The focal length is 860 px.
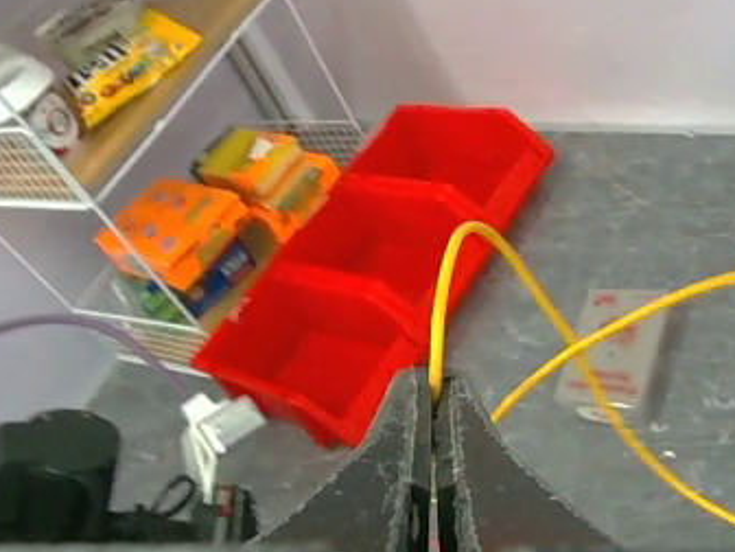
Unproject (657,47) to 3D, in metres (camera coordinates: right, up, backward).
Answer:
(0.281, 0.221, -0.807)

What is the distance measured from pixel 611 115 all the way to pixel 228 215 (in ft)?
1.359

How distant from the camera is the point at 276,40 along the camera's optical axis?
1077 millimetres

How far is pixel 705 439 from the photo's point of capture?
59.2cm

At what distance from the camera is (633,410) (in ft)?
1.997

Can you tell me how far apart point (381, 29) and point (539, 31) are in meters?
0.197

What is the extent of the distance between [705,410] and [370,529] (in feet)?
1.913

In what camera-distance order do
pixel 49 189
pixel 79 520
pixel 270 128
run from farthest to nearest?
pixel 270 128, pixel 49 189, pixel 79 520

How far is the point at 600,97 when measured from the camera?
0.889 meters

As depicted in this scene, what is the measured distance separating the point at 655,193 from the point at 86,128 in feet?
1.662

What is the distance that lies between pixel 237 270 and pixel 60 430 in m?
0.437

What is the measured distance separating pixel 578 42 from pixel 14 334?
2.159 ft

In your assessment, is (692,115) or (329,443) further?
(692,115)

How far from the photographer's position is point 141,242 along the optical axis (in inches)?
33.99

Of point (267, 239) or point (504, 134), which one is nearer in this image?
point (504, 134)

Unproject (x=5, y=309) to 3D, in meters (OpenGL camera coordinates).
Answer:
(-0.374, -0.036, -0.923)

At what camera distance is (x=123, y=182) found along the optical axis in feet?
3.318

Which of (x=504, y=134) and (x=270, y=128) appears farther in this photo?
(x=270, y=128)

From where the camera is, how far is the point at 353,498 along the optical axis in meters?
0.093

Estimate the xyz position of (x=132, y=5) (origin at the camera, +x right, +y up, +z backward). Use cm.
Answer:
(-21.9, 25.4, -82.8)

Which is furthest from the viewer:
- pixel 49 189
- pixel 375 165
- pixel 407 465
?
pixel 375 165

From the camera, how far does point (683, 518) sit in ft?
1.837

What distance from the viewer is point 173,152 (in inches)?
41.37
